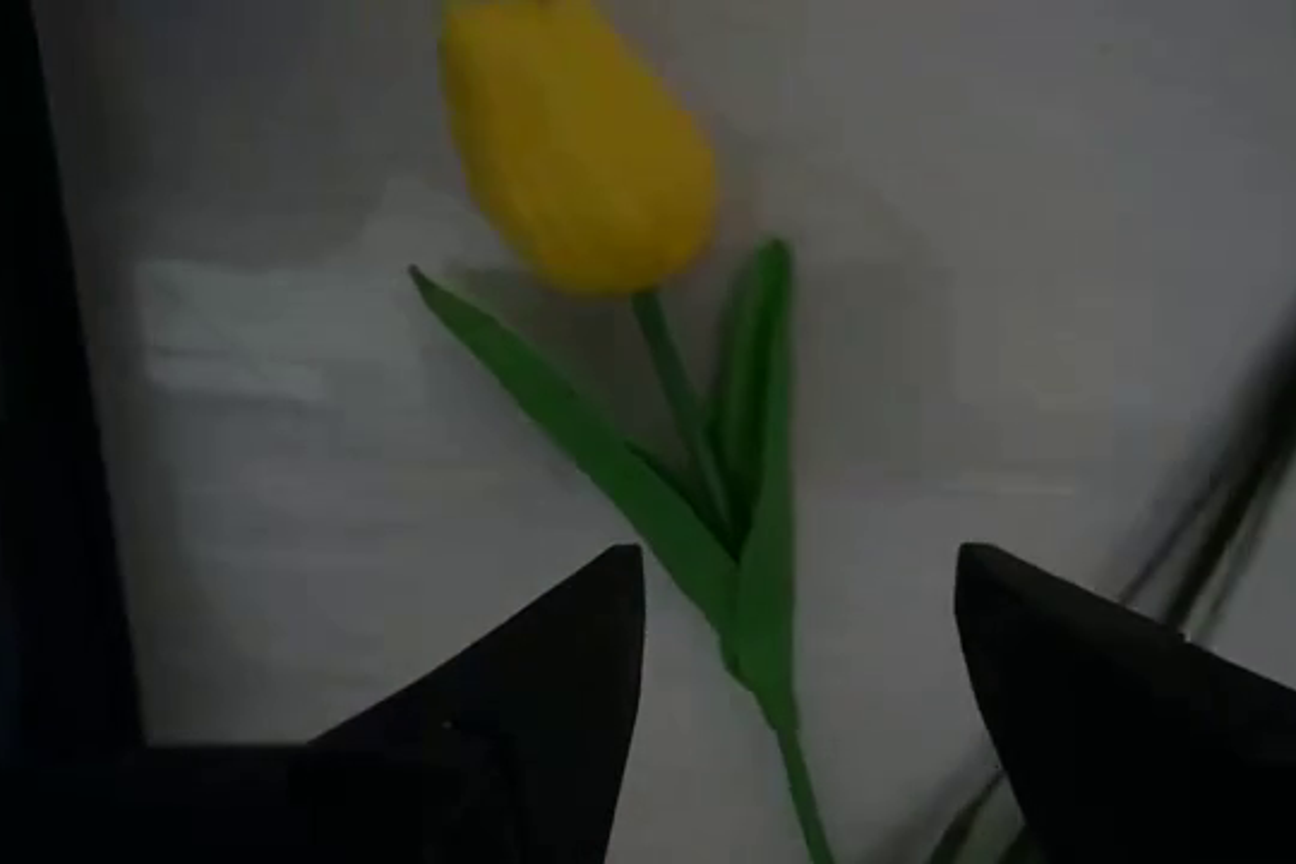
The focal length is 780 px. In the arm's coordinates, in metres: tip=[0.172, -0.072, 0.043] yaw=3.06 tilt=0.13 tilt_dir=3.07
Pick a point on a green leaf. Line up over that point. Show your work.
Green leaf: at (651, 505)
Where the gripper would land: (755, 453)
Offset right in the image ≈ -0.021 m
Offset up in the image ≈ -0.012 m
Image right, in the arm's axes = (cos(yaw), sin(yaw)) = (cos(3.06), sin(3.06)) = (-0.997, 0.082)
Image up, in the arm's axes = (-sin(yaw), cos(yaw)) = (-0.082, -0.997)
Move = offset right * image right + offset up * image up = -0.021 * (-0.997, 0.082) + (-0.012) * (-0.082, -0.997) = (0.022, 0.010) m
New position = tip + move = (0.172, -0.072) + (0.022, 0.010) = (0.194, -0.062) m
Length of the move = sqrt(0.022^2 + 0.010^2) = 0.024 m
Lined up already (within 0.02 m)? 0.024 >= 0.02, so no
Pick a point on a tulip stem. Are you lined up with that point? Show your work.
Tulip stem: at (690, 418)
Where the gripper would land: (755, 453)
Offset right in the image ≈ -0.013 m
Offset up in the image ≈ 0.007 m
Image right, in the arm's axes = (cos(yaw), sin(yaw)) = (cos(3.06), sin(3.06)) = (-0.997, 0.082)
Image up, in the arm's axes = (-sin(yaw), cos(yaw)) = (-0.082, -0.997)
Move = offset right * image right + offset up * image up = -0.013 * (-0.997, 0.082) + 0.007 * (-0.082, -0.997) = (0.012, -0.008) m
New position = tip + move = (0.172, -0.072) + (0.012, -0.008) = (0.184, -0.080) m
Length of the move = sqrt(0.012^2 + (-0.008)^2) = 0.014 m
Lined up (within 0.02 m)? 0.014 < 0.02, so yes
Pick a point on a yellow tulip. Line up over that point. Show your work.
Yellow tulip: at (582, 147)
Where the gripper would land: (755, 453)
Offset right in the image ≈ -0.028 m
Offset up in the image ≈ 0.057 m
Image right, in the arm's axes = (cos(yaw), sin(yaw)) = (cos(3.06), sin(3.06)) = (-0.997, 0.082)
Image up, in the arm's axes = (-sin(yaw), cos(yaw)) = (-0.082, -0.997)
Move = offset right * image right + offset up * image up = -0.028 * (-0.997, 0.082) + 0.057 * (-0.082, -0.997) = (0.023, -0.059) m
New position = tip + move = (0.172, -0.072) + (0.023, -0.059) = (0.195, -0.131) m
Length of the move = sqrt(0.023^2 + (-0.059)^2) = 0.063 m
Lined up already (within 0.02 m)? 0.063 >= 0.02, so no
